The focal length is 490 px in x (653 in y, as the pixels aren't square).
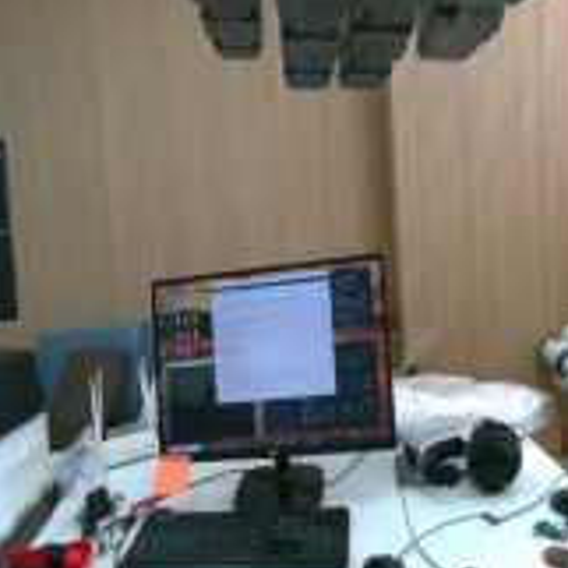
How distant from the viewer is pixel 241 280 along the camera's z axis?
110.5 centimetres

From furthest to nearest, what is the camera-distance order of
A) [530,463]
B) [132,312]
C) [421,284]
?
[132,312] > [421,284] > [530,463]

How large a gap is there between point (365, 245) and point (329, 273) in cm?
173.8

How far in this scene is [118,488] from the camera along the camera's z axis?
1225 millimetres

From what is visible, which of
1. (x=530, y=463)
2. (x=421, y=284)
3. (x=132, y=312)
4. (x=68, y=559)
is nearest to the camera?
(x=68, y=559)

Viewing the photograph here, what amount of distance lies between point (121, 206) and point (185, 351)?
183.4cm

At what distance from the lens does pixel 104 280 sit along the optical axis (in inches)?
109.22

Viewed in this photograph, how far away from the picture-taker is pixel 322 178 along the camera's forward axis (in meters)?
2.75

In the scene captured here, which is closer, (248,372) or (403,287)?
(248,372)

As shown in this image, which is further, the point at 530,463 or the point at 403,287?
the point at 403,287

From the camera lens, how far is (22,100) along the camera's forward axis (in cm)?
272.3

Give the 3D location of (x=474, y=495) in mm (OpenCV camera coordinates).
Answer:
(397, 332, 1010)

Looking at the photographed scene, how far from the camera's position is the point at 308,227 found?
9.063ft

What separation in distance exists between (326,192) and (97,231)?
1.32 meters

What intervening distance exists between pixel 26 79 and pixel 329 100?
5.675ft

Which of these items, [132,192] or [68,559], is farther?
[132,192]

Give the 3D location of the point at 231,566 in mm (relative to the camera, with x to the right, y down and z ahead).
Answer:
(-98, 392, 896)

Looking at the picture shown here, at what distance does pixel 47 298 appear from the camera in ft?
9.12

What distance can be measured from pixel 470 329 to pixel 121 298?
193.5 cm

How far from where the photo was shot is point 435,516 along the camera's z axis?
96.6 cm

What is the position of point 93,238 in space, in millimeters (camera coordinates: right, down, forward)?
(-1093, -199, 2762)

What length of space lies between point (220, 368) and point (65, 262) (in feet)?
6.61

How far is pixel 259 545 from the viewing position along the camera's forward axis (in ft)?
3.07
